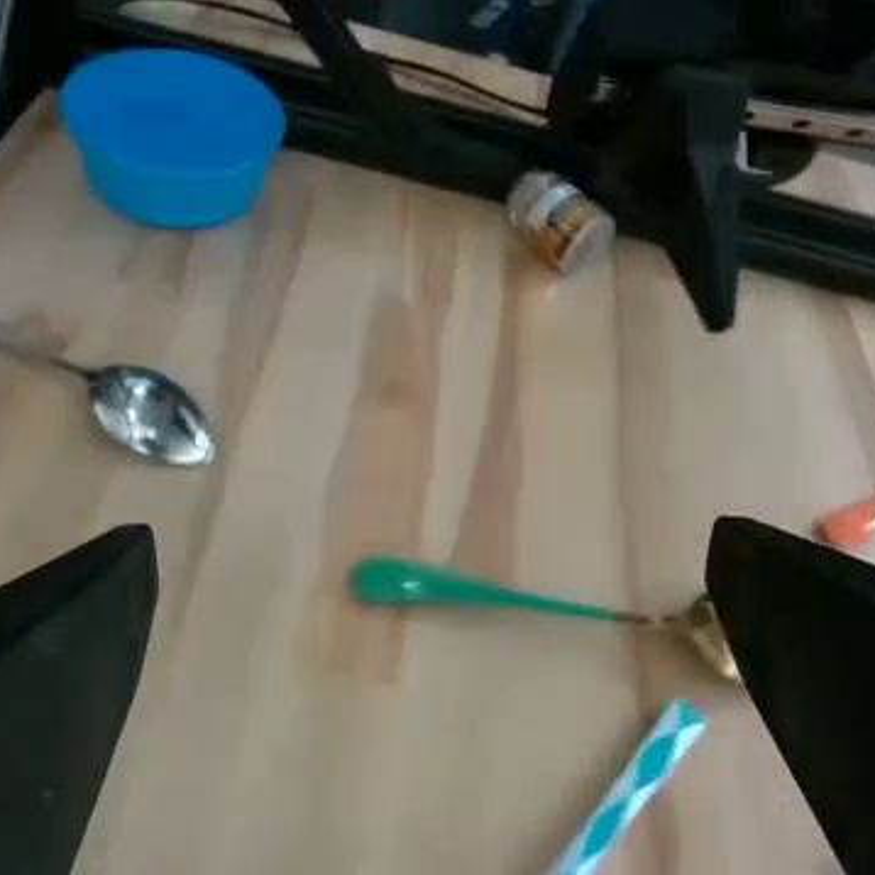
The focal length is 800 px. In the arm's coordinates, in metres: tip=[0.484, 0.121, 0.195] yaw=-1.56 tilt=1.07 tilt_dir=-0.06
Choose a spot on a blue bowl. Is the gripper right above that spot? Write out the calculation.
Blue bowl: at (177, 120)
Where the gripper would land: below the picture
Error right in the picture ≈ -0.110 m
Error up in the picture ≈ 0.382 m
Picture right, in the arm's axes = (cos(yaw), sin(yaw)) = (cos(-1.56), sin(-1.56)) = (0.011, -1.000)
Picture up, in the arm's axes = (-sin(yaw), cos(yaw)) = (1.000, 0.011)
Move = error right × picture right + error up × picture up = -0.110 × (0.011, -1.000) + 0.382 × (1.000, 0.011) = (0.381, 0.114) m
Goal = tip + move = (0.484, 0.121) + (0.381, 0.114) = (0.865, 0.235) m
Distance to move = √(0.381² + 0.114²) = 0.398 m
Lined up (within 0.02 m)? 0.398 ≥ 0.02, so no
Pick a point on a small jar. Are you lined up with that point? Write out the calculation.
Small jar: at (563, 226)
Where the gripper would land: below the picture
Error right in the picture ≈ 0.118 m
Error up in the picture ≈ 0.333 m
Picture right, in the arm's axes = (cos(yaw), sin(yaw)) = (cos(-1.56), sin(-1.56)) = (0.011, -1.000)
Picture up, in the arm's axes = (-sin(yaw), cos(yaw)) = (1.000, 0.011)
Move = error right × picture right + error up × picture up = 0.118 × (0.011, -1.000) + 0.333 × (1.000, 0.011) = (0.334, -0.114) m
Goal = tip + move = (0.484, 0.121) + (0.334, -0.114) = (0.818, 0.007) m
Distance to move = √(0.334² + (-0.114)²) = 0.353 m
Lined up (within 0.02 m)? 0.353 ≥ 0.02, so no
